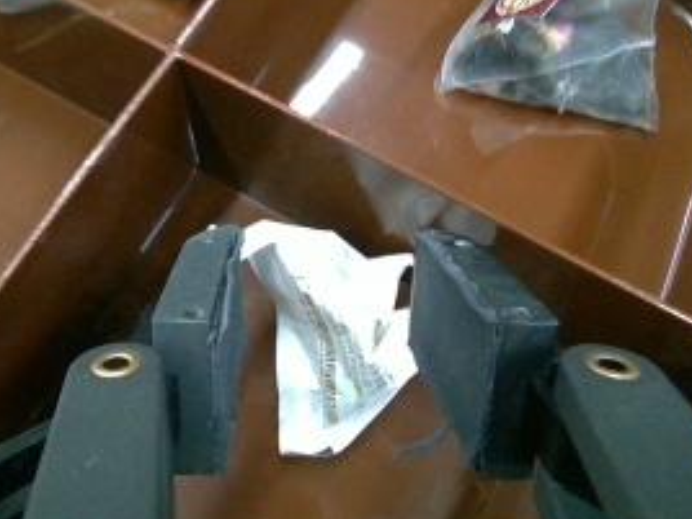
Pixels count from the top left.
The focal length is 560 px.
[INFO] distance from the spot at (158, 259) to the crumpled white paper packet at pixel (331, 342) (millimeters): 49
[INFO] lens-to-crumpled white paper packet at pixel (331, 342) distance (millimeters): 118
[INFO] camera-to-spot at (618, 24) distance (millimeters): 142
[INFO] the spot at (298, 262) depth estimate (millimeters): 112
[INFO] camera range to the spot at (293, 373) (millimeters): 124
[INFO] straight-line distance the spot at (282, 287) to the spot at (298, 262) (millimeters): 6
